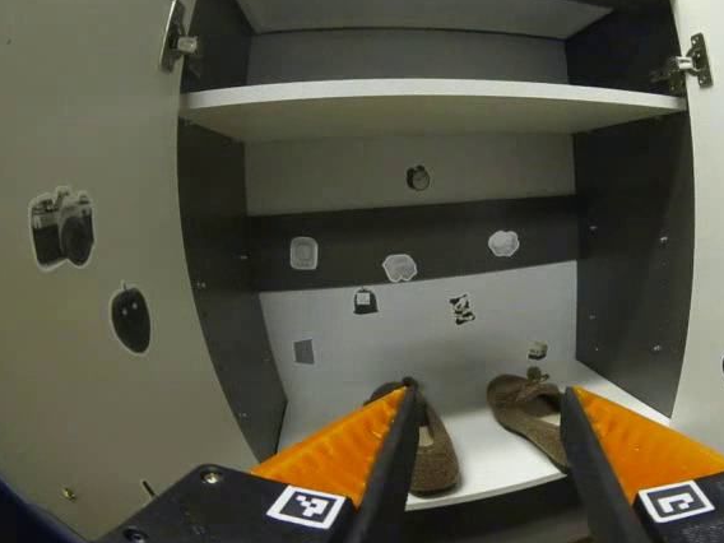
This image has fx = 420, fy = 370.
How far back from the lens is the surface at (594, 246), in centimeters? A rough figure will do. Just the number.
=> 50
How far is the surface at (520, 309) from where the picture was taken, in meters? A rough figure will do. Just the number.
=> 0.58
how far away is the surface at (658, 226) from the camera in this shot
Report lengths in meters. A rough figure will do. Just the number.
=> 0.35
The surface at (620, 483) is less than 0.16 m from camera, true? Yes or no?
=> Yes
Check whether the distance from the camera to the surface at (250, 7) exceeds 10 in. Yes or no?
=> Yes
